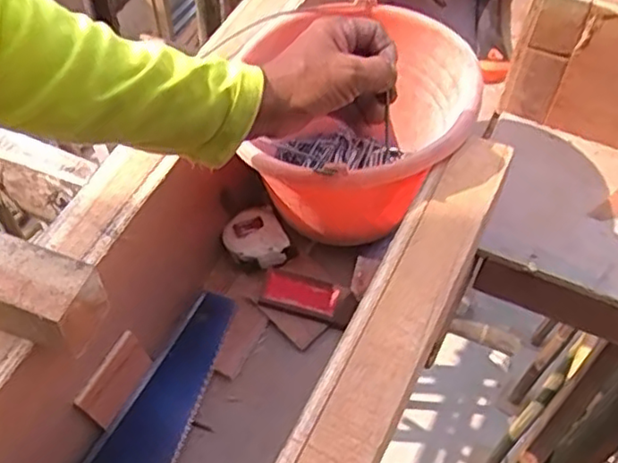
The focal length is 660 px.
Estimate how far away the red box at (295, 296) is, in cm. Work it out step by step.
Opposite edges: (264, 284), (337, 302)
True size: about 7.8 cm
Size in pixels = sqrt((337 - 264)^2 + (302 - 284)^2) = 75 px
Depth = focal length * true size / size in pixels = 660 * 7.8 / 75 = 68.6 cm
